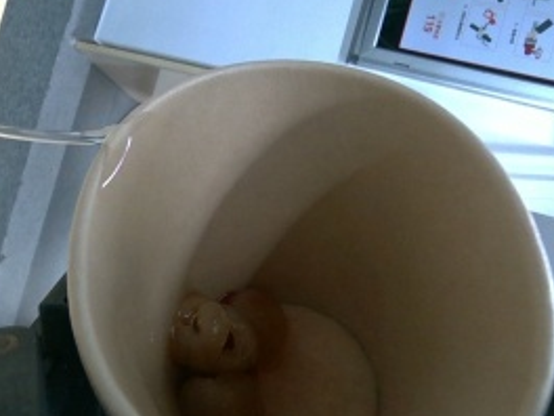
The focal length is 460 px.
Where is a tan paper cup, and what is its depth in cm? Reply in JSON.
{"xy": [292, 179], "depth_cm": 11.9}
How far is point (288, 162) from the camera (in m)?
0.11
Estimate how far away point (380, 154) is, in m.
0.10
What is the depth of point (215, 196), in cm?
11.2
